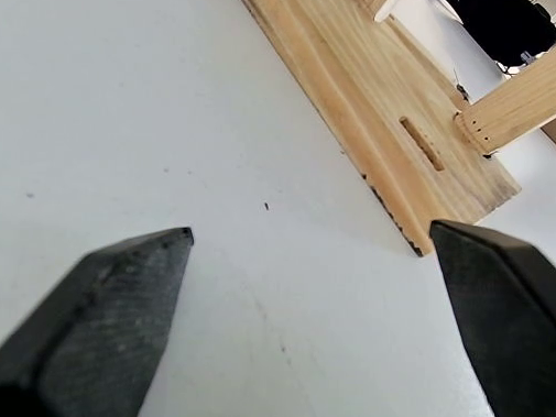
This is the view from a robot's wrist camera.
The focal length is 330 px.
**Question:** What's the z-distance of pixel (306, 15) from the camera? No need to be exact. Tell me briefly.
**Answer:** 228 mm from the camera.

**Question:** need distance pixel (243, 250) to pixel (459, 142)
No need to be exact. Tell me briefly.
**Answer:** Approximately 239 mm.

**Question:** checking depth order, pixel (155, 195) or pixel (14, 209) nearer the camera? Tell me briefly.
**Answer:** Looks like pixel (14, 209).

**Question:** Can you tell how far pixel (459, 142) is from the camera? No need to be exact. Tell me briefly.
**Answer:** 277 mm.

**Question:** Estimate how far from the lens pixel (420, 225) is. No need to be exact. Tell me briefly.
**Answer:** Estimated at 177 mm.

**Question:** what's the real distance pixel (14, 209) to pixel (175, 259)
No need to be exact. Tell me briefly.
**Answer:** Roughly 48 mm.

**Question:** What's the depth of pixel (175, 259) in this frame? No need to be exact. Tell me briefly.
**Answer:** Around 84 mm.

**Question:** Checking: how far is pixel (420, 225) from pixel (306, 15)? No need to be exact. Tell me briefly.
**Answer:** 158 mm

